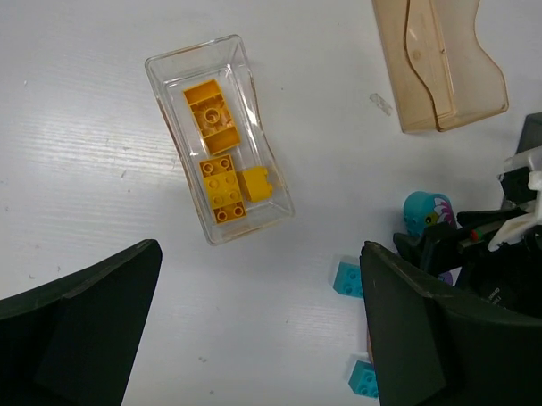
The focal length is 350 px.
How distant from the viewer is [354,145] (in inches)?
14.95

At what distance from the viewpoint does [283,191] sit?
0.370 m

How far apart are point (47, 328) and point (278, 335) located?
33.6cm

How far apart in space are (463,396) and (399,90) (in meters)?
0.366

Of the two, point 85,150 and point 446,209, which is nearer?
point 85,150

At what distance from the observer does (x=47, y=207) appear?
328 millimetres

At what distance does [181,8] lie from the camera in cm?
33.2

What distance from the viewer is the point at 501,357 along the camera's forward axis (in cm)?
5.2

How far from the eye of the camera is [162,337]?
0.362 m

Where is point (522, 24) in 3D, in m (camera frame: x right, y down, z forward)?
(0.286, -0.202, 0.402)

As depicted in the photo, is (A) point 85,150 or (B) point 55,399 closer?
(B) point 55,399

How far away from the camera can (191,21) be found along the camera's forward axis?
13.18 inches

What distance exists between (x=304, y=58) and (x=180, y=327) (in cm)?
30.7

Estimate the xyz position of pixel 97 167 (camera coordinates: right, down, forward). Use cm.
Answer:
(-16.6, -3.4, 33.3)

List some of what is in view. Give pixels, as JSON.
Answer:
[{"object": "clear bin", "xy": [174, 78]}]

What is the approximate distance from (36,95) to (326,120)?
0.278 metres

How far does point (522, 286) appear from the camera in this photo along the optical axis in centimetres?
25.2

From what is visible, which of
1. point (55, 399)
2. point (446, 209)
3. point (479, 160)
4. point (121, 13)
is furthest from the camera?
point (479, 160)
